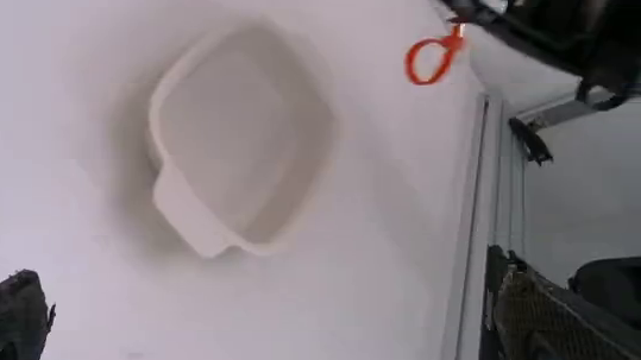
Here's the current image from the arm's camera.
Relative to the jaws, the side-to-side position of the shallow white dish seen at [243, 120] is 2.3 cm left.
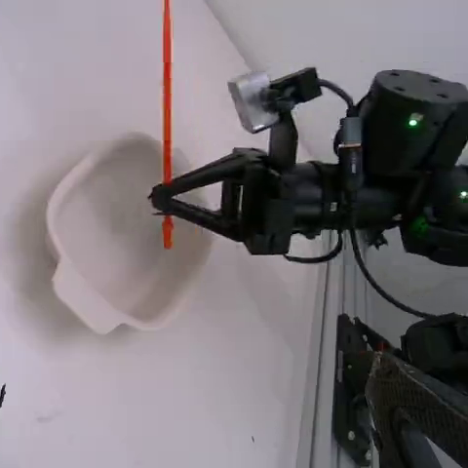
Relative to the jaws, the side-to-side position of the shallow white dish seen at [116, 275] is 5.9 cm left.
